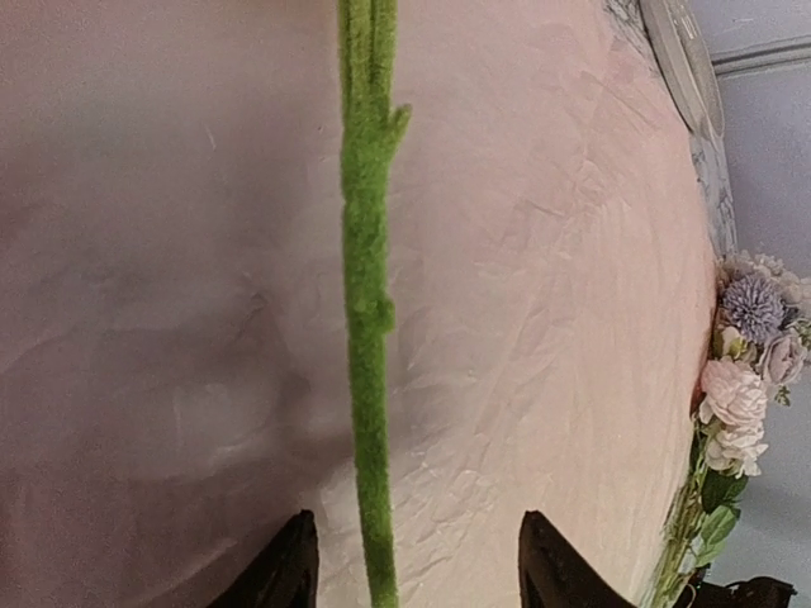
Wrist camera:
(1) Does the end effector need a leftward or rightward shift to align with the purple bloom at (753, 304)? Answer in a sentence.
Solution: Horizontally, the purple bloom at (753, 304) is offset from the gripper to the right.
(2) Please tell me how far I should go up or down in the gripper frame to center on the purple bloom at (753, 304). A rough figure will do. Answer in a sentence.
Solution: In gripper coordinates, the vertical correction needed to align with the purple bloom at (753, 304) is 4 cm down.
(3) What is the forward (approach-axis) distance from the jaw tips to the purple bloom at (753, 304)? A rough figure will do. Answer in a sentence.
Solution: The along-axis distance from the fingertips to the purple bloom at (753, 304) works out to 23 cm.
